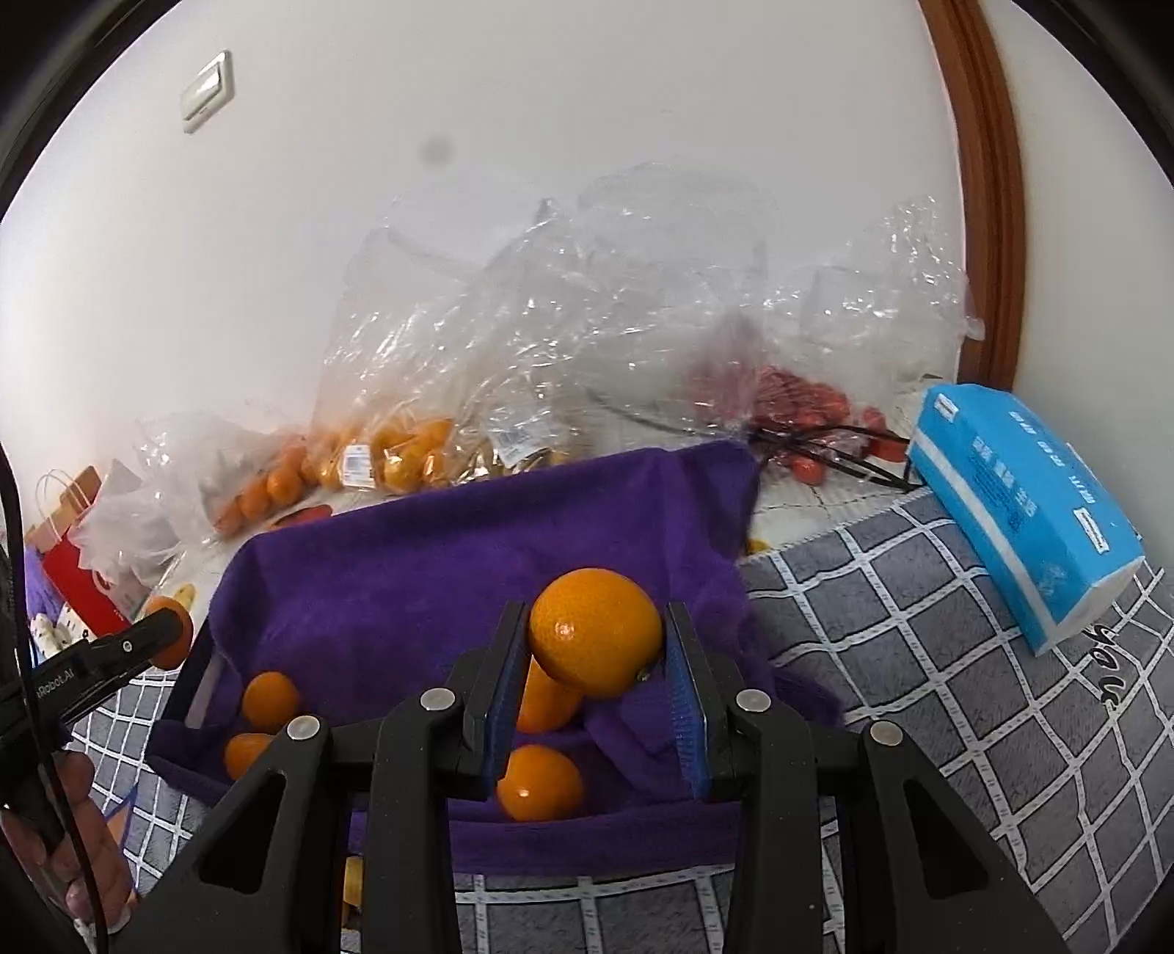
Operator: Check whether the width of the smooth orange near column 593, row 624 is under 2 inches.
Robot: Yes.
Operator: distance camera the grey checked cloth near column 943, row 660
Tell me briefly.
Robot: 5.7 inches.
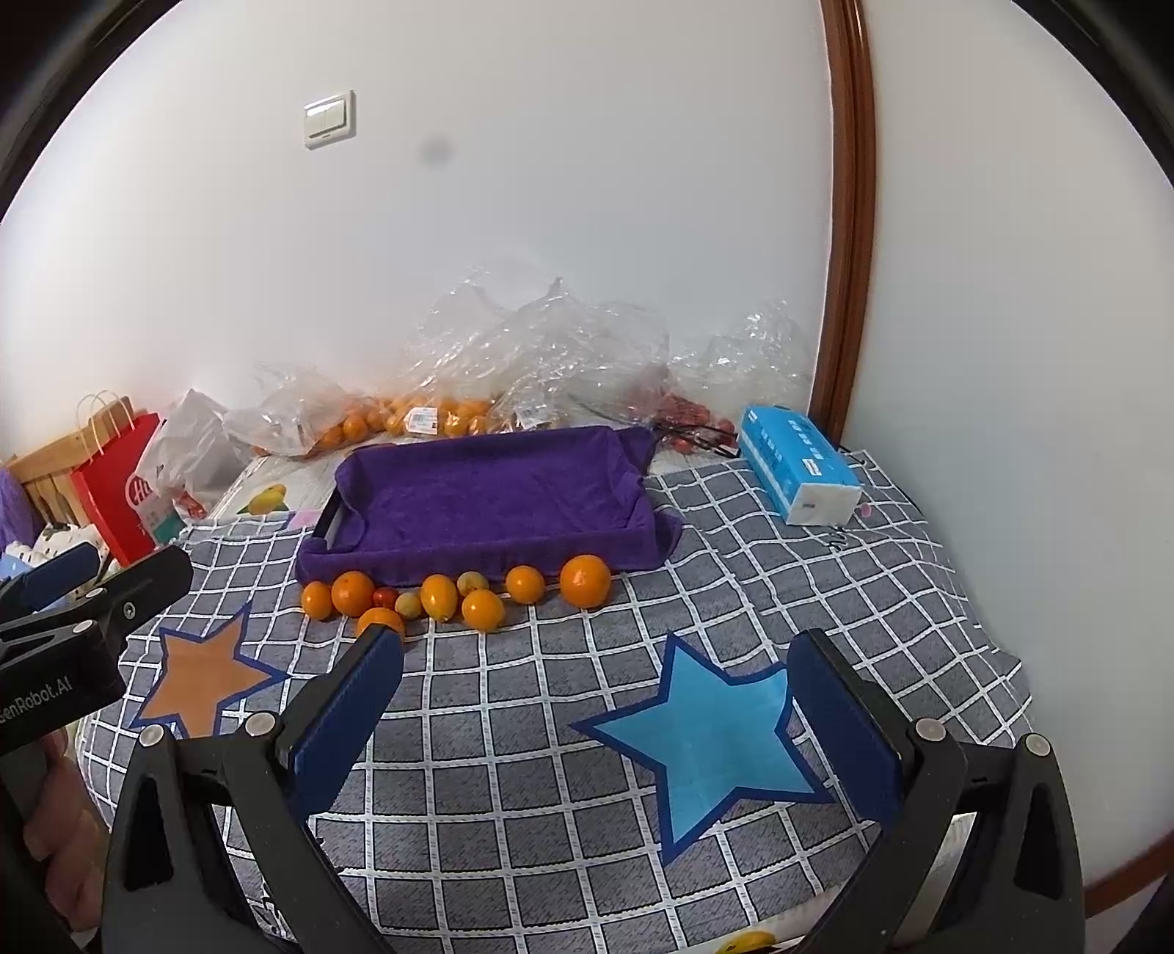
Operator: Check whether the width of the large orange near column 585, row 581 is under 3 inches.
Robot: Yes.
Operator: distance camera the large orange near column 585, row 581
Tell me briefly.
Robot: 13.7 inches.
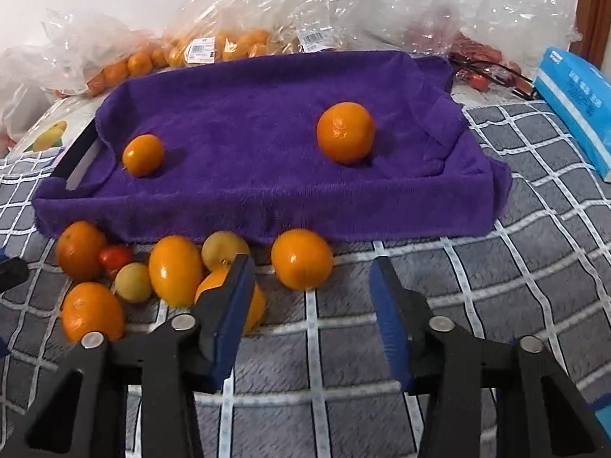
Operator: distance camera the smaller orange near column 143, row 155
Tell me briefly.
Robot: 8.6 inches.
